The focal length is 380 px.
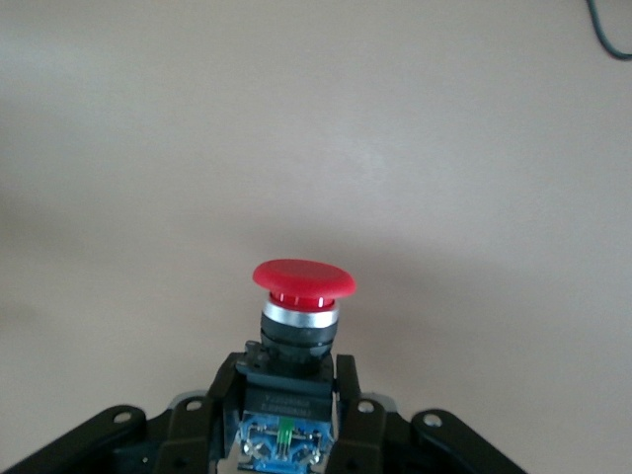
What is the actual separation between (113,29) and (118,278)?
0.266 meters

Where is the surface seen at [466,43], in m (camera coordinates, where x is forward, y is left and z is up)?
(0.352, -0.138, 0.181)

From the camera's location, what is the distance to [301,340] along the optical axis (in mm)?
142

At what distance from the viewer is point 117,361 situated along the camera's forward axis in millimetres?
434

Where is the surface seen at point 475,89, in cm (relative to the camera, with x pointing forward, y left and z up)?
(35.5, -14.7, 14.0)

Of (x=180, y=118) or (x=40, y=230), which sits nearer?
(x=180, y=118)

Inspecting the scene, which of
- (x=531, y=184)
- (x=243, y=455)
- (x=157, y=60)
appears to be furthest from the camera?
(x=157, y=60)

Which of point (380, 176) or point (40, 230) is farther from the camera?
point (40, 230)

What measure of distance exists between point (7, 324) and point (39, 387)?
0.084 meters

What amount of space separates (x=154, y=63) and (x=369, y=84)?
0.734ft

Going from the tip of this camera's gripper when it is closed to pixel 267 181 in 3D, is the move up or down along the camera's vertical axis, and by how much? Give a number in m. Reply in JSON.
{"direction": "up", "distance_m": 0.118}

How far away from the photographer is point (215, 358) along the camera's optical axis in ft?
1.368

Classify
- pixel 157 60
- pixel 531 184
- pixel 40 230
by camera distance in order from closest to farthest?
1. pixel 531 184
2. pixel 157 60
3. pixel 40 230

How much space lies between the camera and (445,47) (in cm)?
35.5

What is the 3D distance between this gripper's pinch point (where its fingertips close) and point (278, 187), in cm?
25.3

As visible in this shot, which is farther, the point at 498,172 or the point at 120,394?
the point at 120,394

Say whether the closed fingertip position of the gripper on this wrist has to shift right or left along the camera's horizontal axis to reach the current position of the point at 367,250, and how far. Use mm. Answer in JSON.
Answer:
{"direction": "right", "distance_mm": 60}

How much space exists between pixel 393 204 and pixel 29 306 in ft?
1.418

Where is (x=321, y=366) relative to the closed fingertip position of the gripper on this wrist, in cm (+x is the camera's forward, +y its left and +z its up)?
(-1.3, -1.2, 0.9)

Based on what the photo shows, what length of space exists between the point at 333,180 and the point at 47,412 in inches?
17.21

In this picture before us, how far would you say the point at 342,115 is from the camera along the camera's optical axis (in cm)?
37.3

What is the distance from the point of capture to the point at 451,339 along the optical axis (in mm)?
380

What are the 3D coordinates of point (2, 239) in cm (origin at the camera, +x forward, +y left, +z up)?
(43.8, 36.6, -0.1)

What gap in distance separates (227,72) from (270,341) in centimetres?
32.4

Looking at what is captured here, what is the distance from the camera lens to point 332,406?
14.3 centimetres

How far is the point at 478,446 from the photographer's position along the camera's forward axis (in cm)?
9.8

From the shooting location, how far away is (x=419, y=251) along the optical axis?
37.6cm
